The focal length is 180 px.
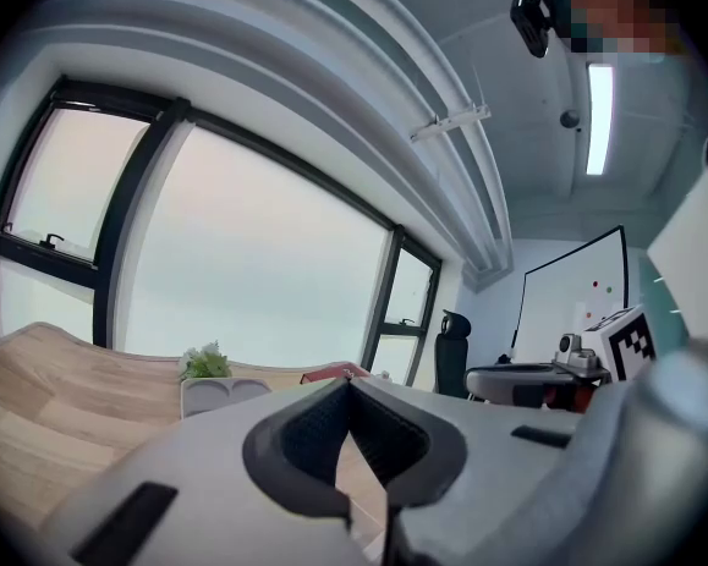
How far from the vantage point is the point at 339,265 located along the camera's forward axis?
4.009 feet

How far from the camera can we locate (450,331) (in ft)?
3.258

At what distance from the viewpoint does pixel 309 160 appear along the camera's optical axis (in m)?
0.923

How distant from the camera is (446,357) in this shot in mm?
956

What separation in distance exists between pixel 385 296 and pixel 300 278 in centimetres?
70.1

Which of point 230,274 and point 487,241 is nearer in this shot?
point 230,274

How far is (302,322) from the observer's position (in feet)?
3.554

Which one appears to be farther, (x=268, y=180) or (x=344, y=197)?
(x=344, y=197)

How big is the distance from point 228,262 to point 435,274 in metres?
2.011

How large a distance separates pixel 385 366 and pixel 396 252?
3.528 feet

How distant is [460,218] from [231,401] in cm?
187.9

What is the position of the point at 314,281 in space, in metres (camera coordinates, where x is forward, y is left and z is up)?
(1.114, 0.240, 0.008)

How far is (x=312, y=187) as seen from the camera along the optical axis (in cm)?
104.0

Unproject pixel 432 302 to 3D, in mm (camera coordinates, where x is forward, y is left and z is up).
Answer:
(2041, -902, -221)

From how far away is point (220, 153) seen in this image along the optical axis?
680 mm

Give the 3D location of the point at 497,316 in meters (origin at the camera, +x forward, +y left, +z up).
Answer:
(2.261, -2.041, -0.451)

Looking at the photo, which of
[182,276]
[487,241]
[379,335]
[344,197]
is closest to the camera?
[182,276]

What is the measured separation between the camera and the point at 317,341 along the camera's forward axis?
1165 mm

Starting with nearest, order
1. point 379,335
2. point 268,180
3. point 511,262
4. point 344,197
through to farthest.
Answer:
point 268,180, point 344,197, point 379,335, point 511,262

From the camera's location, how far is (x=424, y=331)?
2.021 meters

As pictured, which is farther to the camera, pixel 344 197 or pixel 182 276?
pixel 344 197

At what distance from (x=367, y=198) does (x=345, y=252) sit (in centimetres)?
40.8

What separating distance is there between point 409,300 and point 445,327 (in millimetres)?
761
